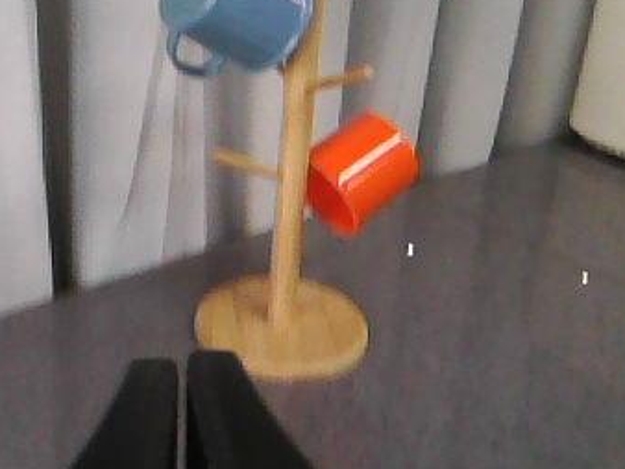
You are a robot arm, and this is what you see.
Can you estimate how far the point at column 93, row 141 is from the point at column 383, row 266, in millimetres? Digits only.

271

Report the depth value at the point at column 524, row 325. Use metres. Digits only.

0.722

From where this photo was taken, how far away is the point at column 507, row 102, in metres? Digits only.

1.047

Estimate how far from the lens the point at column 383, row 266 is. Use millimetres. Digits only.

788

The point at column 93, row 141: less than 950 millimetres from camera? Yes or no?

yes

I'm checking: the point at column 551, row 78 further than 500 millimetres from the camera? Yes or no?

yes

